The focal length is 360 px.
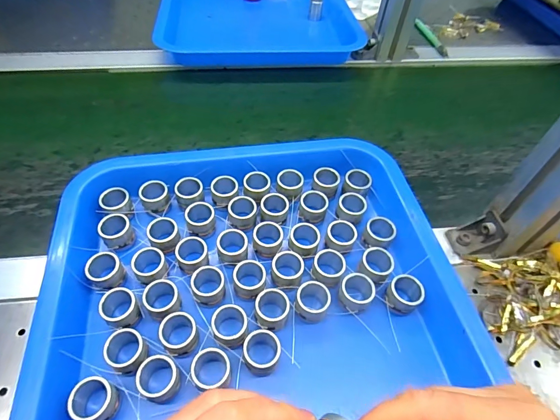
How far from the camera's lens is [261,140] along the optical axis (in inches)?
16.45

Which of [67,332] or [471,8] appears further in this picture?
[471,8]

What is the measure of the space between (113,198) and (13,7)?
5.915 feet

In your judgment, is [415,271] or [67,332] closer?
[67,332]

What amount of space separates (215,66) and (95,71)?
164mm

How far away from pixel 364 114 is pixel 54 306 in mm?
398

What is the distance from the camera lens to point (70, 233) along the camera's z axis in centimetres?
27.4

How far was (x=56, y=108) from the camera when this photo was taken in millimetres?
416

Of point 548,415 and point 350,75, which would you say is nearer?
point 548,415

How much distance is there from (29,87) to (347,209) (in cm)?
42.3

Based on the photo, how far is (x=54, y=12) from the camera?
5.257 ft

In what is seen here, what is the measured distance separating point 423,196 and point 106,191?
0.310 metres

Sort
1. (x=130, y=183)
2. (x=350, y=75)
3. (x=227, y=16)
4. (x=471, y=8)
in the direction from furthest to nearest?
(x=471, y=8) → (x=227, y=16) → (x=350, y=75) → (x=130, y=183)

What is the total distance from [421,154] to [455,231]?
11.5 centimetres

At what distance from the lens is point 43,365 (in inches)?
8.51

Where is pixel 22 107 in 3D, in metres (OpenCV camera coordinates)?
(-0.303, -0.121, 0.408)

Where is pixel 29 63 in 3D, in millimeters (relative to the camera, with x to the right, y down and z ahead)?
(-342, -200, 470)

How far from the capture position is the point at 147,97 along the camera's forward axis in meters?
0.449

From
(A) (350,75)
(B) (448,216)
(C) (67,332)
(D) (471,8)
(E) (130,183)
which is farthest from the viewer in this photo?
(D) (471,8)

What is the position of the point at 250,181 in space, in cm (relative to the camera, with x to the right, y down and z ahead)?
(-2.8, -2.7, 33.1)

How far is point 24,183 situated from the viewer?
0.349 metres

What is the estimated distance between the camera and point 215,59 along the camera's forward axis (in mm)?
505

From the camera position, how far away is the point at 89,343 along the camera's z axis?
257 mm
